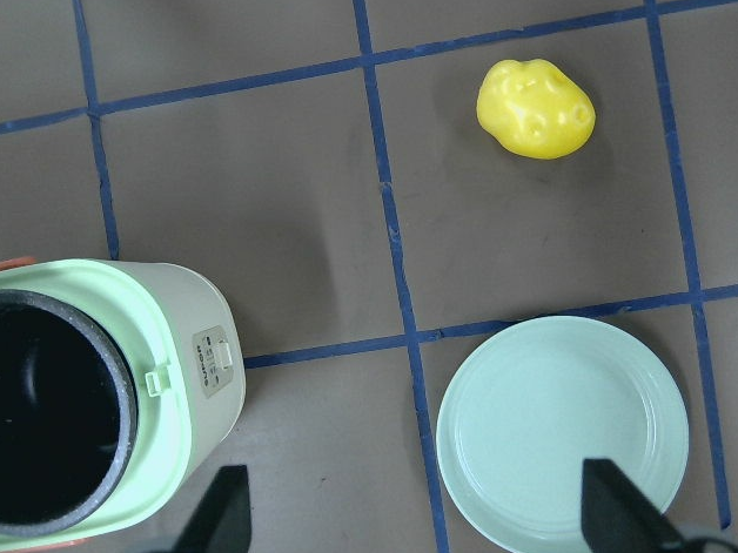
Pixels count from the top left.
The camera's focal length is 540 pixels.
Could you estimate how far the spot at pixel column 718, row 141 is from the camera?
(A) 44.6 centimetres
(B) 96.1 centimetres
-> A
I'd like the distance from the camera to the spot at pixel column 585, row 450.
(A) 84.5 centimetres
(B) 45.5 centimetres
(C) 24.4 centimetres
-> B
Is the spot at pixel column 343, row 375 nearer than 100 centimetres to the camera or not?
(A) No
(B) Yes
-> B
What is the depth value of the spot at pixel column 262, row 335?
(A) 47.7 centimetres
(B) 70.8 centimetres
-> A
